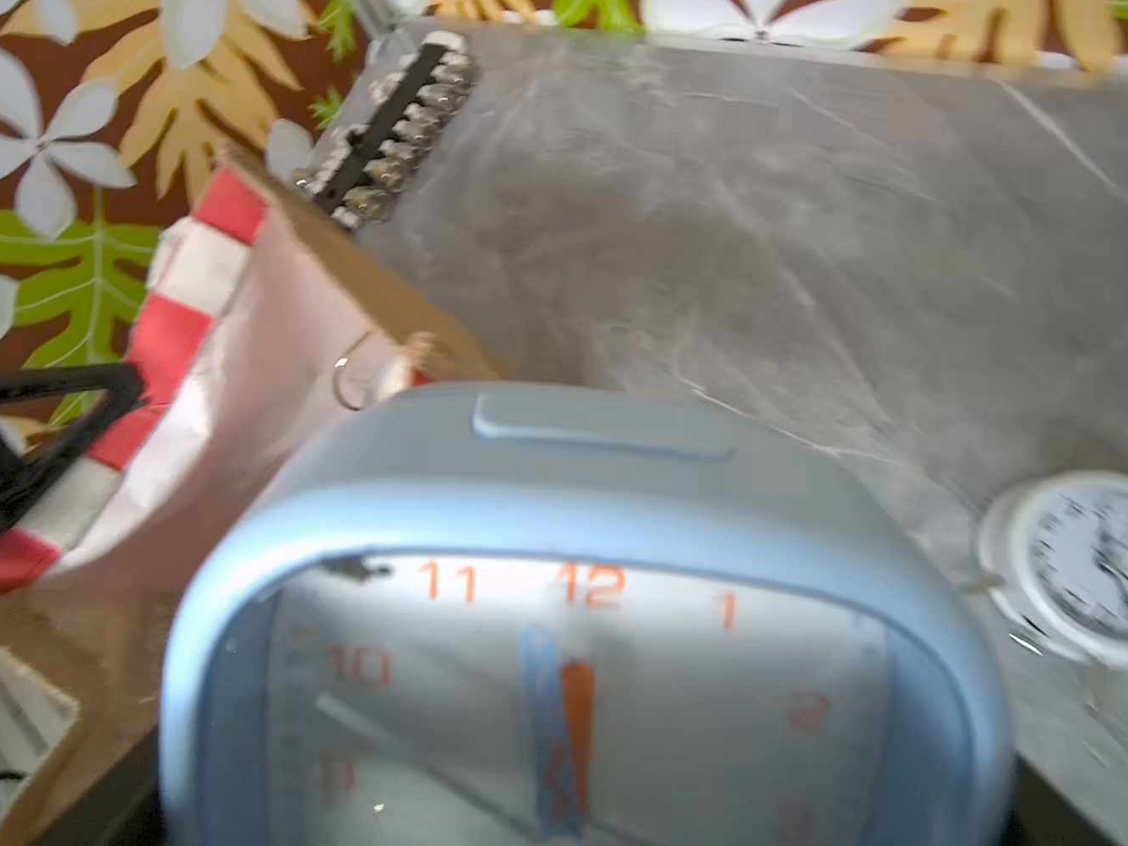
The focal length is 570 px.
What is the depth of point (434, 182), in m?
0.58
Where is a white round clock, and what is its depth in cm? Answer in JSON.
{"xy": [1107, 559], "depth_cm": 27.6}
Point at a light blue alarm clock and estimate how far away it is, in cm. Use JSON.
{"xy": [735, 704], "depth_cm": 6.7}
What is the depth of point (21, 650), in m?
0.25
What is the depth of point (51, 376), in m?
0.27
